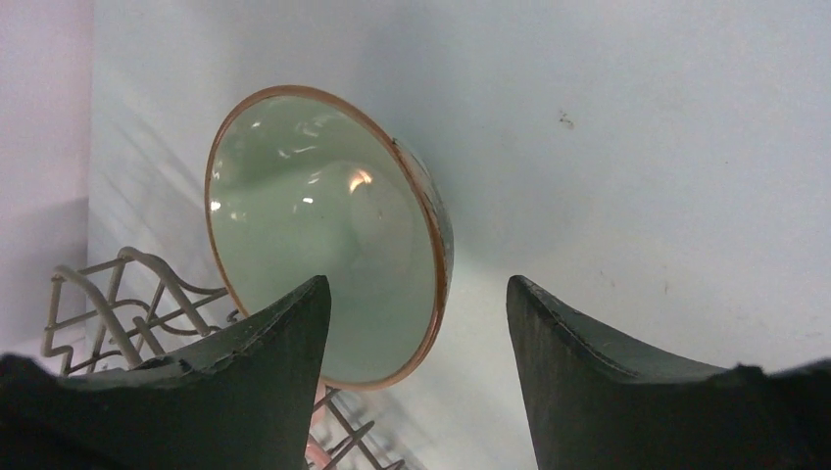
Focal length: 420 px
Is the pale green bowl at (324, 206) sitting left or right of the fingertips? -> Left.
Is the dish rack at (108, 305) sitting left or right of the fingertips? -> Left.
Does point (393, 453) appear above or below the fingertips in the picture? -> Below.
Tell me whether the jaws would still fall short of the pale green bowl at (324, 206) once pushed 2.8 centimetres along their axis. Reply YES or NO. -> YES.
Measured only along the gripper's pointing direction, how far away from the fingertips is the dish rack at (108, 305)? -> 2.5 centimetres.
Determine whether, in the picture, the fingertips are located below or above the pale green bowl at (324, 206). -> Below.
